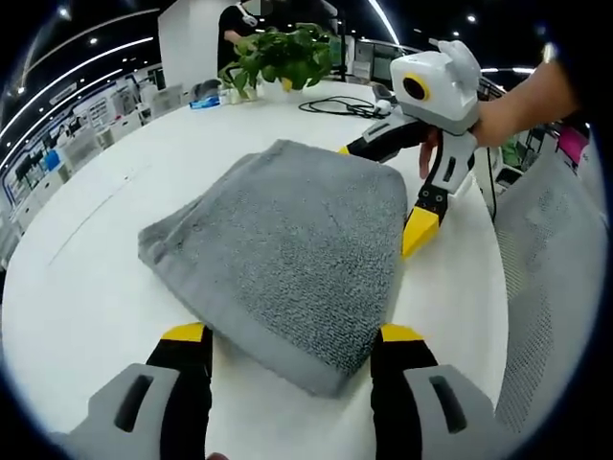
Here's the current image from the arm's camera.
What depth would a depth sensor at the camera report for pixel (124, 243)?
Roughly 0.170 metres from the viewpoint.
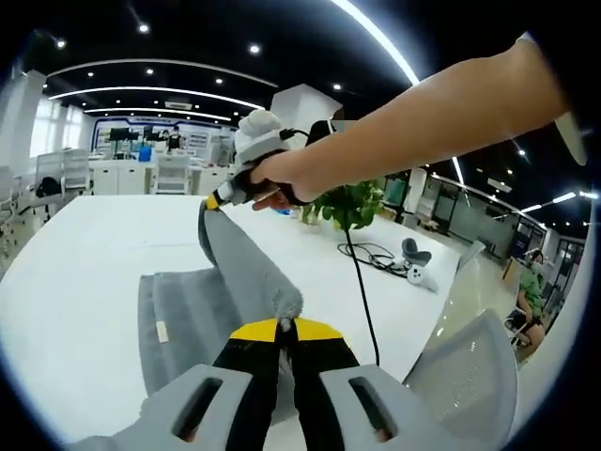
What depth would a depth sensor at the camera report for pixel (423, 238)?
Roughly 1.412 metres from the viewpoint.
